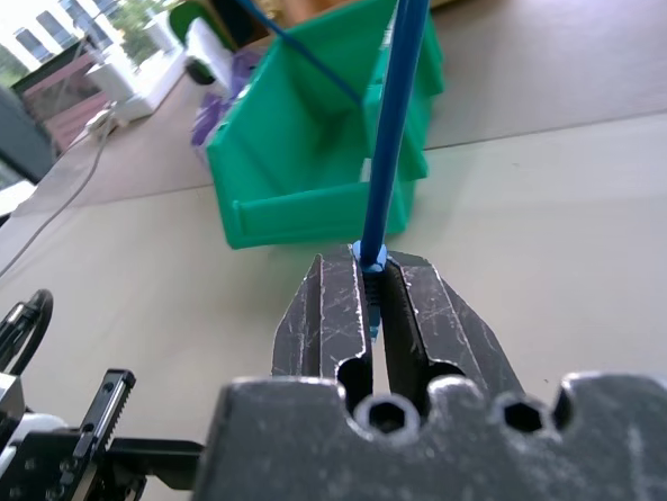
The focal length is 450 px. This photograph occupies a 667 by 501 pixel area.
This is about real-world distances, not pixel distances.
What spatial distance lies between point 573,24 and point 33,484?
40.0 cm

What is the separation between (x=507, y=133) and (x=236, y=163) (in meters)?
0.171

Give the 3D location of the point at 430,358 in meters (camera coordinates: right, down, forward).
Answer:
(0.014, 0.016, 0.064)

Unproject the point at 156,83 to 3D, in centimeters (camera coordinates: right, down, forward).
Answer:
(-25.4, -24.0, 63.4)

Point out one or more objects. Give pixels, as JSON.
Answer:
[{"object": "blue cable", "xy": [387, 130]}]

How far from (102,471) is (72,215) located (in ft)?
1.479

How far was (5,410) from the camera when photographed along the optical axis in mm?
157

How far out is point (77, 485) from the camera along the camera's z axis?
0.166 m

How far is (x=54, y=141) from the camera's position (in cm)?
106.3

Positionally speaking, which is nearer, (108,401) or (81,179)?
(108,401)

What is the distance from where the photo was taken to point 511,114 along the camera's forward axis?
28.0cm

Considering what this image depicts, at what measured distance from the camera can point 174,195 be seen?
443 mm

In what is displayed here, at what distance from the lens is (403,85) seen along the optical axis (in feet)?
0.231

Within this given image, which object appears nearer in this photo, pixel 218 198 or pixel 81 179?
pixel 218 198

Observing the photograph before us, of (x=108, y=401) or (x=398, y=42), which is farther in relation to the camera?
(x=108, y=401)

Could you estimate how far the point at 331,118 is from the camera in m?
0.360

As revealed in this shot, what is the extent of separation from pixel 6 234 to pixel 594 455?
744 millimetres

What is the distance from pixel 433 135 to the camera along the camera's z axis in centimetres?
30.3
